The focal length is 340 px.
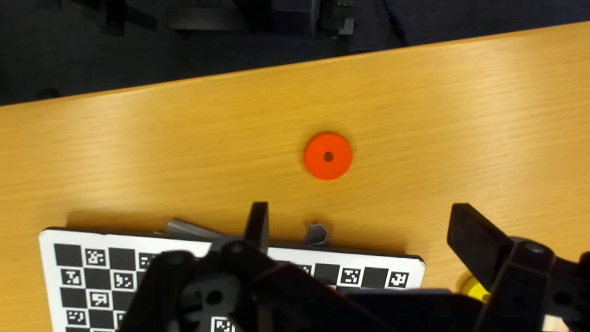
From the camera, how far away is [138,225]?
10.87 inches

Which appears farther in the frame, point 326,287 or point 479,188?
point 479,188

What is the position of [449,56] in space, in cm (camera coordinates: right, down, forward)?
(11.3, -8.2, 24.9)

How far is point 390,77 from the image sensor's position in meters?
0.25

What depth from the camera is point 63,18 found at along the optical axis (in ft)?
3.79

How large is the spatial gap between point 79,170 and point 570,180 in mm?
396

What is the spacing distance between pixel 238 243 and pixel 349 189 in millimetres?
170

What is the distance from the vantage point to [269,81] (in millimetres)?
249

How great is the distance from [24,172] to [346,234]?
259mm

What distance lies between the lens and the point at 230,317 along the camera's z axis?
11.4cm

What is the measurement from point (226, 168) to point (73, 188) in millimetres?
121

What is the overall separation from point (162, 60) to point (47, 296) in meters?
1.07

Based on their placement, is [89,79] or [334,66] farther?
[89,79]

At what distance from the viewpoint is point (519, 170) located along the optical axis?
0.28m

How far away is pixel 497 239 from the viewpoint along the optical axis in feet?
0.41

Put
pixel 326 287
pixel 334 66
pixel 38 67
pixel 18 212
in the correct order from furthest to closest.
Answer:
pixel 38 67 > pixel 18 212 > pixel 334 66 > pixel 326 287

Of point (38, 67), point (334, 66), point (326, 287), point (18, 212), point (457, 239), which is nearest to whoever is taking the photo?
point (326, 287)

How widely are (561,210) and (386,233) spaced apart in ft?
0.49

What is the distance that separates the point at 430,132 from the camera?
0.866 ft

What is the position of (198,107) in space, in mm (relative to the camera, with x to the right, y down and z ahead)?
(-73, -45, 253)

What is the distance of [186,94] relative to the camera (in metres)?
0.25

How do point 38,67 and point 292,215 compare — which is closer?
point 292,215

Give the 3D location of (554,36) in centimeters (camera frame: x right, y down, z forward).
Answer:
(18.9, -9.6, 24.7)
